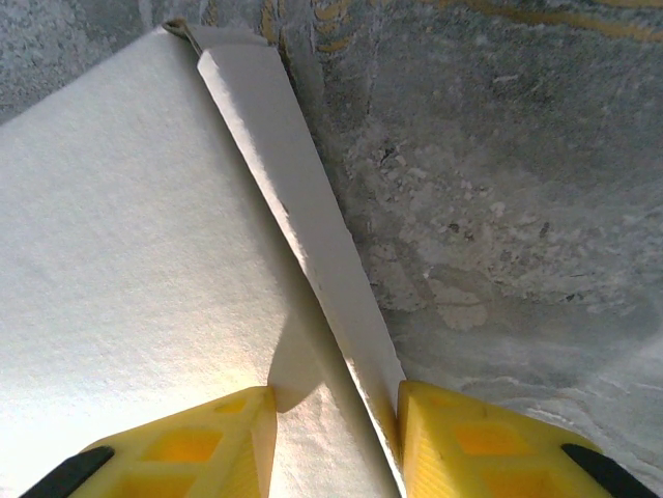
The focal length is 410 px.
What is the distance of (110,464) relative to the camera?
0.199 ft

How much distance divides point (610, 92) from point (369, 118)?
4.4 centimetres

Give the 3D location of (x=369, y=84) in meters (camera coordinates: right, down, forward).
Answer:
(0.008, -0.034, 0.083)

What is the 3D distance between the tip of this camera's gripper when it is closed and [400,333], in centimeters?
2.8

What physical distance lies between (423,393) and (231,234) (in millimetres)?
50

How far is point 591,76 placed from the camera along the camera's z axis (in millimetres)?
71

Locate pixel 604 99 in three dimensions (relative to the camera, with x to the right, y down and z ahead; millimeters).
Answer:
(48, -27, 71)

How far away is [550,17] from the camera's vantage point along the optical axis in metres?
0.069

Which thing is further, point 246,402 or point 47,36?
point 47,36

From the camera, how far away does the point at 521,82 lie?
2.93 inches

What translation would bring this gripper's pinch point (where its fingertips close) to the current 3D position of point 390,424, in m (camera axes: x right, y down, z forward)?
(0.012, 0.005, 0.000)

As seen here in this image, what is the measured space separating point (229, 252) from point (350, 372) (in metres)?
0.037

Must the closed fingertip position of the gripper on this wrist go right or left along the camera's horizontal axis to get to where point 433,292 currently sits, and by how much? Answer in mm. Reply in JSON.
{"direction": "right", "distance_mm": 24}

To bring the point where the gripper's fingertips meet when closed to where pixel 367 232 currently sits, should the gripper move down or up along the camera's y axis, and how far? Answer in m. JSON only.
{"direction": "up", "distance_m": 0.039}

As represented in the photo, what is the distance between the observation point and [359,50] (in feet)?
0.265

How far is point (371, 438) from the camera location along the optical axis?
0.093 m

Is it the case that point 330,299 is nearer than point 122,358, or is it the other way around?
point 330,299

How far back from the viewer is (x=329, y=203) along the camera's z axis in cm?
9.3

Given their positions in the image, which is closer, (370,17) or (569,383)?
(370,17)

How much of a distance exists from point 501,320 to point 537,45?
0.199 ft

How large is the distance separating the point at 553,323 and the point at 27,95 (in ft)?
0.505

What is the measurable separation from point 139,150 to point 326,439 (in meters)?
0.075

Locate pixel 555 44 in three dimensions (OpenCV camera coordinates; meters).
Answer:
(0.039, -0.036, 0.070)

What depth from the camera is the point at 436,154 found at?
0.086m

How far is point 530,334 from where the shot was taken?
0.098 metres
